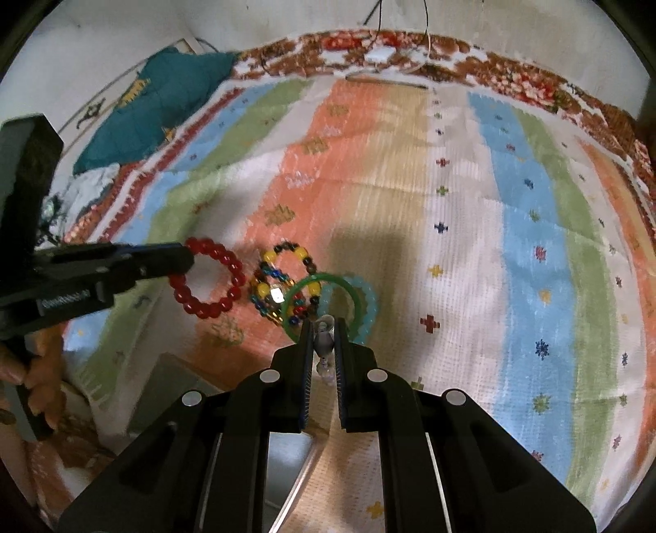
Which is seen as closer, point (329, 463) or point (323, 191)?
point (329, 463)

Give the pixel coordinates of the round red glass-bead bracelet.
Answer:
(207, 283)

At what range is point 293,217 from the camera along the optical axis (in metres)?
0.299

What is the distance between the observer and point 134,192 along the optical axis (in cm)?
40.3

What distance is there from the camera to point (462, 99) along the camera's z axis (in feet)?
1.344

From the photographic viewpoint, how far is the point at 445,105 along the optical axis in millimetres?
399

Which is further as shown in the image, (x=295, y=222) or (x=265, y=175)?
(x=265, y=175)

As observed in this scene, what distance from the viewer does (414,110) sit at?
39.8cm

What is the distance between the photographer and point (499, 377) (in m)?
0.176

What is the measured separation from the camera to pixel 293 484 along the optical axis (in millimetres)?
113

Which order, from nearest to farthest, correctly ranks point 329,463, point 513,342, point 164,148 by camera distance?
1. point 329,463
2. point 513,342
3. point 164,148

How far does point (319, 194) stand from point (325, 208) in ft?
0.083

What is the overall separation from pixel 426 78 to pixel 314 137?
0.392m

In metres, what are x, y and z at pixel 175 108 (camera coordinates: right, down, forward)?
(-0.422, -0.448, 0.502)

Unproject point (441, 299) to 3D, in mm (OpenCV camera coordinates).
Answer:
(111, 30, 226)

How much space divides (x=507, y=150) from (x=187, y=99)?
31.67 inches

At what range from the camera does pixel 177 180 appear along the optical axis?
0.389m

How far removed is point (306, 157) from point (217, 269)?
20.5 centimetres
